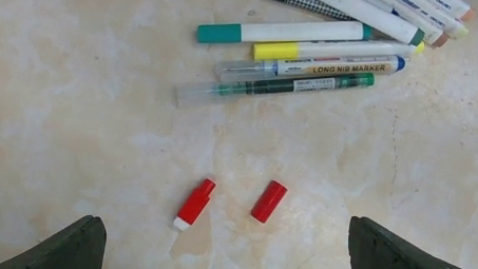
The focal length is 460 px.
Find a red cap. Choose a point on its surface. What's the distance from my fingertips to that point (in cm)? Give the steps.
Where the fingertips would meet: at (224, 230), depth ≈ 14.9 cm
Red cap: at (274, 191), depth ≈ 32.6 cm
Ahead = object depth - fingertip depth = 32.6 - 14.9 = 17.7 cm
Right of the fingertips ≈ 3.6 cm
Down from the fingertips ≈ -0.5 cm
Total distance = sqrt(ahead^2 + right^2 + down^2) = sqrt(17.7^2 + 3.6^2 + (-0.5)^2) = 18.1 cm
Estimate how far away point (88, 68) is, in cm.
32.5
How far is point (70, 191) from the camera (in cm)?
32.7
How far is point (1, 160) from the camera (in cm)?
32.4
